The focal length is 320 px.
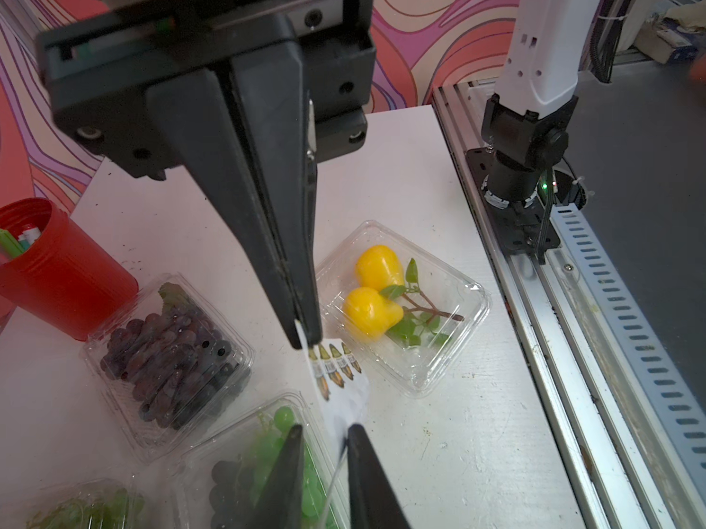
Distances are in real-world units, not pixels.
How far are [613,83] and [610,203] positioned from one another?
0.990ft

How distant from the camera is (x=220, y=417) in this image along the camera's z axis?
1.127ft

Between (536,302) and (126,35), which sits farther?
(536,302)

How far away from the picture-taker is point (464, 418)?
33.2 cm

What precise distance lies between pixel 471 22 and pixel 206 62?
0.663 meters

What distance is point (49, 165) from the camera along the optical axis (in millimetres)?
557

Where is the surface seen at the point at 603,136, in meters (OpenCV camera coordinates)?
(0.394, -0.190, 0.542)

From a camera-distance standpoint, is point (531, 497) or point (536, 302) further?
point (536, 302)

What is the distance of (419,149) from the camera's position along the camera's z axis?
1.873 feet

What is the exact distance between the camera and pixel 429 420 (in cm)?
33.2

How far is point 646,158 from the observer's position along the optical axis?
0.506 meters

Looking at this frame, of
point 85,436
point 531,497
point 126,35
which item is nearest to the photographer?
point 126,35

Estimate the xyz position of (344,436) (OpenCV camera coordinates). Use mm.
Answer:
(-3, 49, 96)

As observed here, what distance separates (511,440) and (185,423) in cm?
31.7

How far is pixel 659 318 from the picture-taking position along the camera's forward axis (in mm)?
374

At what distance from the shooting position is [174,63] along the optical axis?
0.086 meters

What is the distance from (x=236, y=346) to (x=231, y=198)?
0.940ft

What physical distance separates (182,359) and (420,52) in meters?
0.638

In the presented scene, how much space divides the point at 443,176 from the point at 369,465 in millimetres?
506

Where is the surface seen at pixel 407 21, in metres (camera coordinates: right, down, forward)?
(0.094, -0.409, 0.578)

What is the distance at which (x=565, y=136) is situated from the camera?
0.369 metres

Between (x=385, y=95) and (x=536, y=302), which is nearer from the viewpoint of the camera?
(x=536, y=302)

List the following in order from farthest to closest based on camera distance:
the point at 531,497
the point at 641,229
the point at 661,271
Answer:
the point at 641,229, the point at 661,271, the point at 531,497
